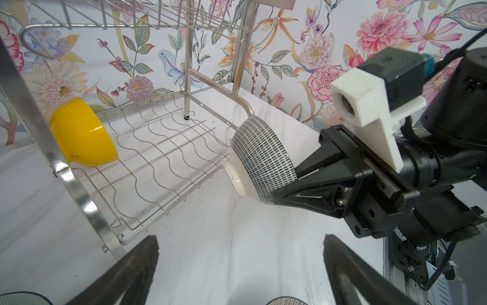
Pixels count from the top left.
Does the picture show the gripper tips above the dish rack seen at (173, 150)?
No
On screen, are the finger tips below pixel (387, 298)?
No
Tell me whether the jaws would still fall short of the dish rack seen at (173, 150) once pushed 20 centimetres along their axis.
Yes
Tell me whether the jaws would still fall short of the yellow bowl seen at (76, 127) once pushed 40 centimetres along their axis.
No
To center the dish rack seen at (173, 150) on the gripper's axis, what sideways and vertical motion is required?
16.8 centimetres left / 11.4 centimetres down
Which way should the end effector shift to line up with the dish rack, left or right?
Left
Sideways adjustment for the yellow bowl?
23.2 centimetres left
